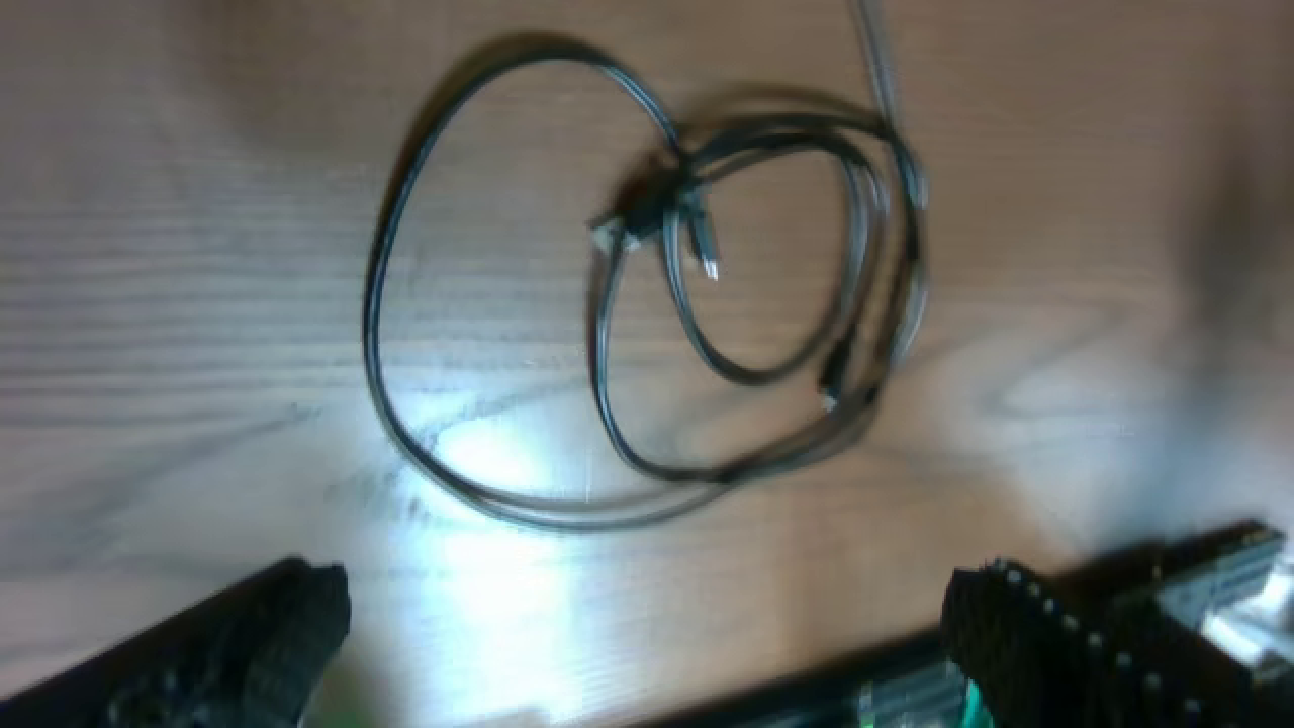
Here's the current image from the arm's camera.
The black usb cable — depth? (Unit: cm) About 29.0 centimetres.
